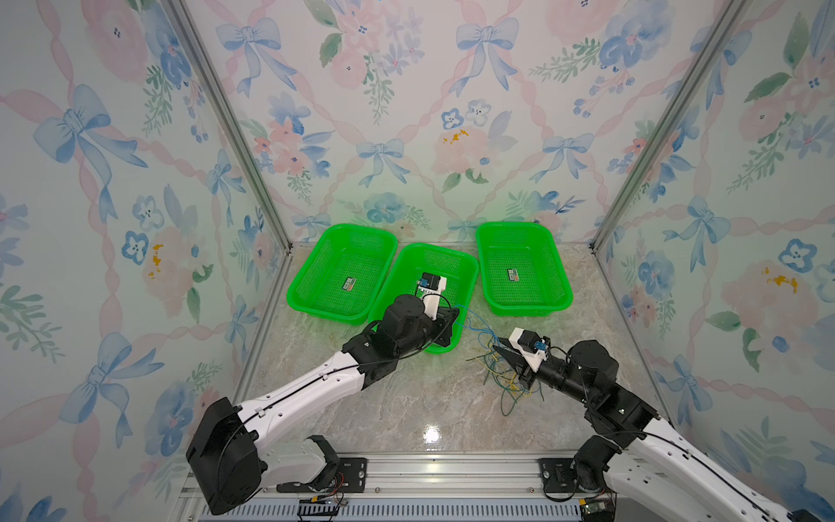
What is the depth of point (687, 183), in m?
0.835
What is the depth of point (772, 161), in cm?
64.1
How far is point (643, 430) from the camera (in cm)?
51.5
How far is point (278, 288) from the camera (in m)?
1.138
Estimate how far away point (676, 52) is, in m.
0.787
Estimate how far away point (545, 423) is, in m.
0.835
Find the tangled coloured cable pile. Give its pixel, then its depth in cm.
(496, 367), 91.6 cm
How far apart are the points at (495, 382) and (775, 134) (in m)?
0.785
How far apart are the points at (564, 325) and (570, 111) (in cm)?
61.8
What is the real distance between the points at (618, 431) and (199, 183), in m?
1.032
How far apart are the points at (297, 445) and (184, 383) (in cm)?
34.4
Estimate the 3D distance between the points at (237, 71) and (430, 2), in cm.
49.6
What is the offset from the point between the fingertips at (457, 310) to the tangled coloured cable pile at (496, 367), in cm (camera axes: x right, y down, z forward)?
12.7, 17.8, 16.8
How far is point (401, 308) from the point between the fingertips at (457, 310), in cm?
22.2
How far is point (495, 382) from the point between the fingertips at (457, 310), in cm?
26.8
